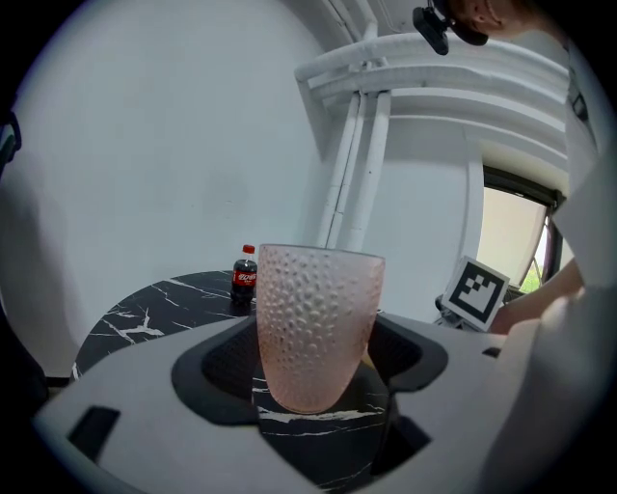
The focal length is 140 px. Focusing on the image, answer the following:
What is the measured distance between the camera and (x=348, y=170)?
742 mm

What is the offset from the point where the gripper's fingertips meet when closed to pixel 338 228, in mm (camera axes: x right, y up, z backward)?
(145, 145, -654)

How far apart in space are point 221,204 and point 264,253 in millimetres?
701

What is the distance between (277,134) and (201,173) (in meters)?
0.497

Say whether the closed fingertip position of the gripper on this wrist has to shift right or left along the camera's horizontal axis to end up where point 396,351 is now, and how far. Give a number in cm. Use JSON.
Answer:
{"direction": "right", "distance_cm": 3.2}

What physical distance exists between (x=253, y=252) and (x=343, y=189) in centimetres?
61.1

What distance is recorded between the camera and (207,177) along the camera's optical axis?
531 millimetres

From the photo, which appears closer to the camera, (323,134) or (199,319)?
(199,319)

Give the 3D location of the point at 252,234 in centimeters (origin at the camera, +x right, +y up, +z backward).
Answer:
(-32.5, 5.8, -78.0)

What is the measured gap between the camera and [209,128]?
0.458m

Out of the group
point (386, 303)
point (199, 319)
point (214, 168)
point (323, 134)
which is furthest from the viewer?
point (323, 134)

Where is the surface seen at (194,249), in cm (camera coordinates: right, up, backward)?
(-52.3, -1.9, -55.4)

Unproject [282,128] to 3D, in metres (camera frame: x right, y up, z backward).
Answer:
(-0.167, 0.717, -0.745)

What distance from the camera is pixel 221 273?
0.508 metres

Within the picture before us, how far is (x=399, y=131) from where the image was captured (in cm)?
76.5

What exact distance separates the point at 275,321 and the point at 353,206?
0.767 m

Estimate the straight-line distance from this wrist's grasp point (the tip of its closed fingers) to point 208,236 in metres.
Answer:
0.691

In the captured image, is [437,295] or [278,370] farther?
[437,295]

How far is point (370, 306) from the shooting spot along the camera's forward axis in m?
0.065

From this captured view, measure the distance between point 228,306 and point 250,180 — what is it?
62.6 centimetres

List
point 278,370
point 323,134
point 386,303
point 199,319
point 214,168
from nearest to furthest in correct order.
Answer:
point 278,370, point 199,319, point 214,168, point 386,303, point 323,134

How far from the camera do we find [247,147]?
2.053ft

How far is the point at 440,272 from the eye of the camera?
620 millimetres

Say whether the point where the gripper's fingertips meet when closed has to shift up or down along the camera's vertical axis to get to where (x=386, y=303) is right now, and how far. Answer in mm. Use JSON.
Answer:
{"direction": "down", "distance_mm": 291}

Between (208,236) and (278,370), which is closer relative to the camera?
(278,370)

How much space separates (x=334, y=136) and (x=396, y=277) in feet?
3.896

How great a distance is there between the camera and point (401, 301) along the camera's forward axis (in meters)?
0.721
